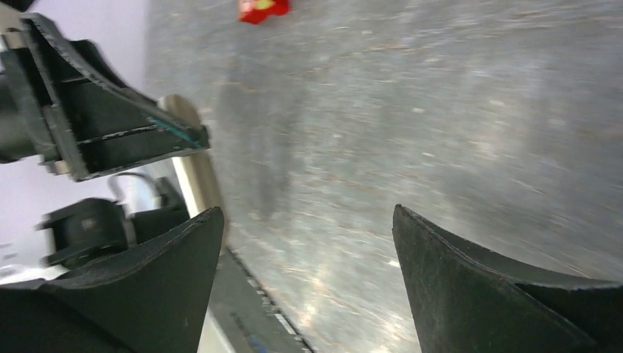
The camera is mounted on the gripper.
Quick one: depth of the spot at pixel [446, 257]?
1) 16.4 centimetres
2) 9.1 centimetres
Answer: 2
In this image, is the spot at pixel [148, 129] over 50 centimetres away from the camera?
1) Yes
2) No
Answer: 2
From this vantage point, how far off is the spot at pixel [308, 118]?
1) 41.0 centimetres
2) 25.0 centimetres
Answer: 2
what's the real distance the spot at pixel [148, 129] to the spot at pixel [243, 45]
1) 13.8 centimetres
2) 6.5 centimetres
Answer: 1
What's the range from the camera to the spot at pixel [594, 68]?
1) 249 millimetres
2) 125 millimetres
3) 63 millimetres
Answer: 2
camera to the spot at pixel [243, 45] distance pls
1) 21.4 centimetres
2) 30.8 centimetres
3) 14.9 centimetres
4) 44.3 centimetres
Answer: 2
